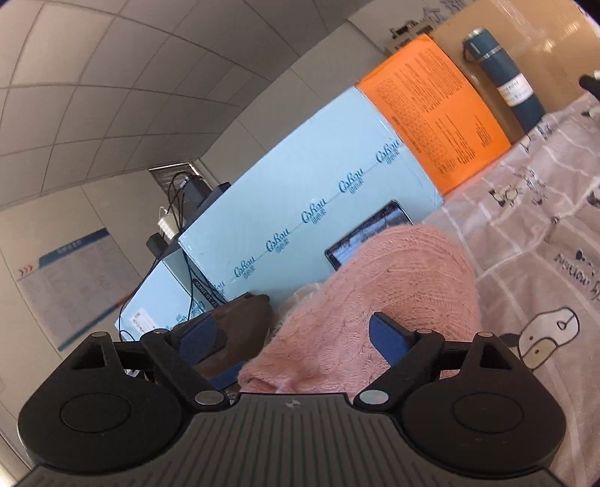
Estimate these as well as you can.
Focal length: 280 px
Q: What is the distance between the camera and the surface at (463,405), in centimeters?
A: Around 4.7 cm.
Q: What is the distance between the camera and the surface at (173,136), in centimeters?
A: Around 320.3 cm.
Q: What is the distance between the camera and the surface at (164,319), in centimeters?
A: Around 68.7 cm.
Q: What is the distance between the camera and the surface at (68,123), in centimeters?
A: Around 156.8 cm.
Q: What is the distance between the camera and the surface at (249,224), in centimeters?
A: Around 52.2 cm.
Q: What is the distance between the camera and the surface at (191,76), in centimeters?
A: Around 235.2 cm.
